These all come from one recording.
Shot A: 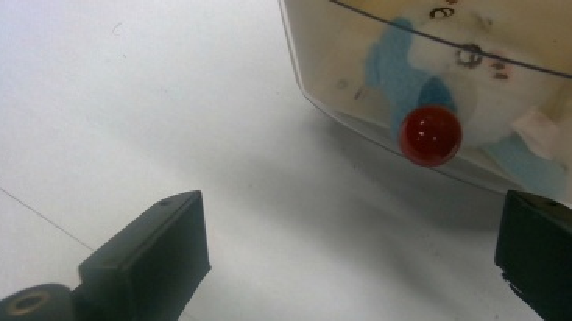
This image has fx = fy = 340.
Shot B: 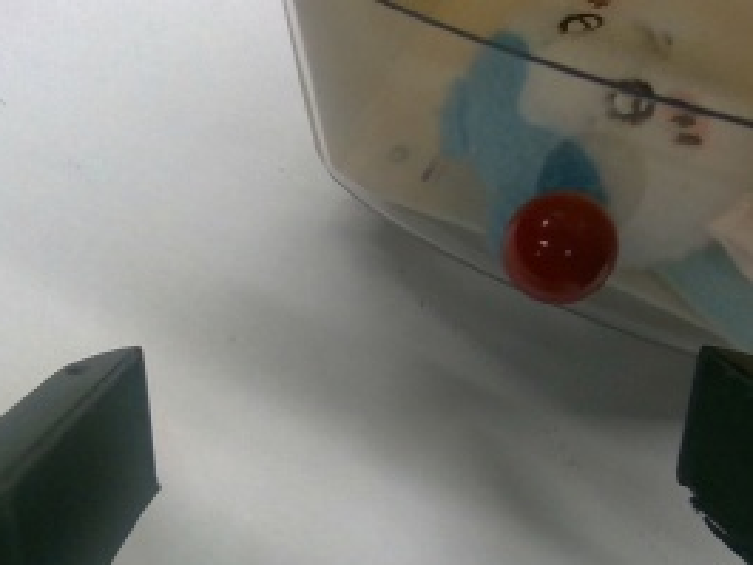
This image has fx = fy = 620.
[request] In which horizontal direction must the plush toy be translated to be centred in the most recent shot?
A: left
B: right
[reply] A
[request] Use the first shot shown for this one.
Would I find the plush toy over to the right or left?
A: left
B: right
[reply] B
